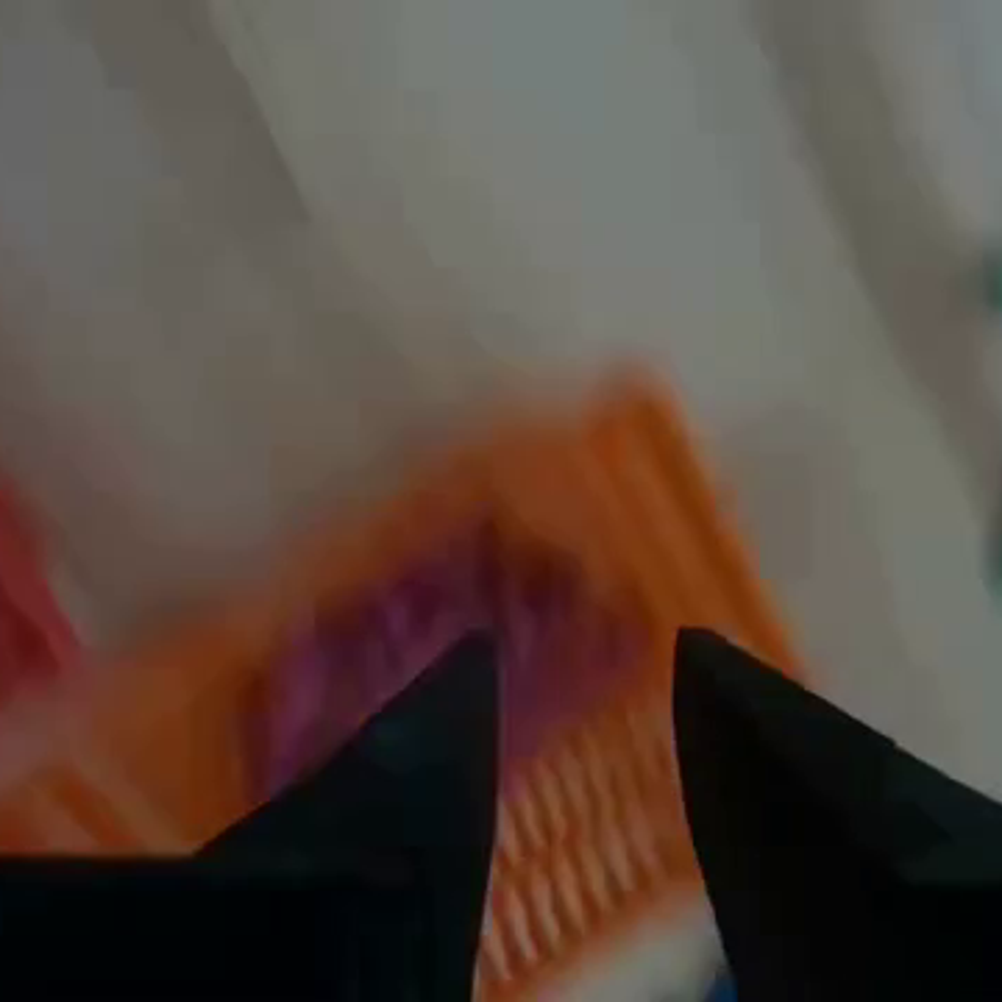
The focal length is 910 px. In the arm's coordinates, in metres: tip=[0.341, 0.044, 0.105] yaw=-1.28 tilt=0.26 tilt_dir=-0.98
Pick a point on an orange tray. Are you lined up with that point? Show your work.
Orange tray: at (583, 482)
Where the gripper would land: (431, 451)
Offset right in the picture ≈ 0.038 m
Offset up in the picture ≈ -0.010 m
Picture right, in the arm's axes = (cos(yaw), sin(yaw)) = (cos(-1.28), sin(-1.28)) = (0.287, -0.958)
Picture up, in the arm's axes = (-sin(yaw), cos(yaw)) = (0.958, 0.287)
Move = offset right × picture right + offset up × picture up = 0.038 × (0.287, -0.958) + (-0.010) × (0.958, 0.287) = (0.001, -0.039) m
Goal = tip + move = (0.341, 0.044) + (0.001, -0.039) = (0.342, 0.005) m
Length of the move = √(0.001² + (-0.039)²) = 0.039 m
Lined up (within 0.02 m)? 0.039 ≥ 0.02, so no
